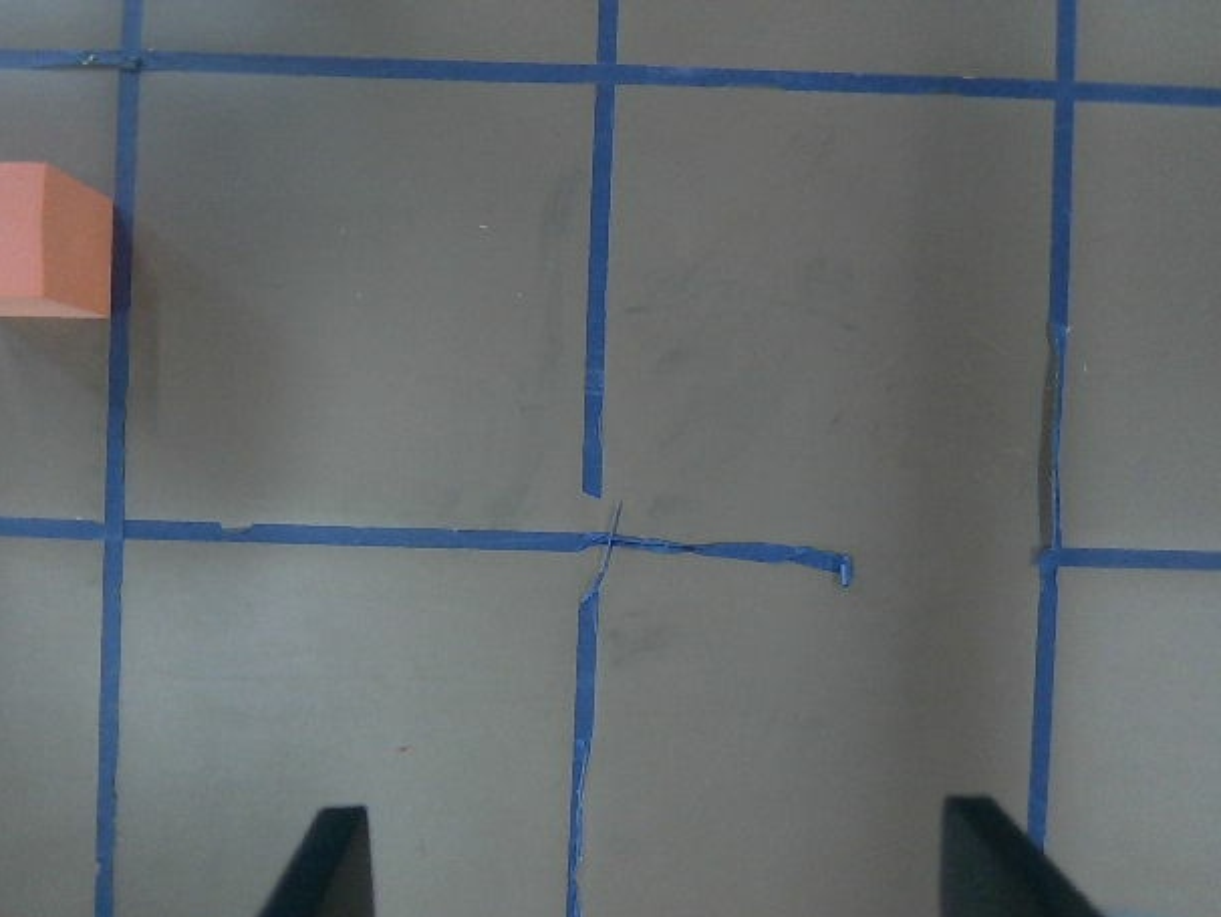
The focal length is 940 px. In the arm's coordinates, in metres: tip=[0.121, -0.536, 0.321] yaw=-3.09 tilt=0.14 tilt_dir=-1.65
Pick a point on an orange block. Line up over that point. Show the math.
Orange block: pixel (19, 230)
Going straight down, the gripper lands at: (598, 624)
Error right in the image ≈ -0.259 m
Error up in the image ≈ 0.188 m
Image right, in the arm's axes = (cos(yaw), sin(yaw)) = (cos(-3.09), sin(-3.09)) = (-0.999, -0.052)
Image up, in the arm's axes = (-sin(yaw), cos(yaw)) = (0.052, -0.999)
Move = error right · image right + error up · image up = -0.259 · (-0.999, -0.052) + 0.188 · (0.052, -0.999) = (0.269, -0.174) m
Goal = tip + move = (0.121, -0.536) + (0.269, -0.174) = (0.390, -0.710) m
Distance to move = √(0.269² + (-0.174)²) = 0.320 m
Already lined up (within 0.02 m)? 0.320 ≥ 0.02, so no
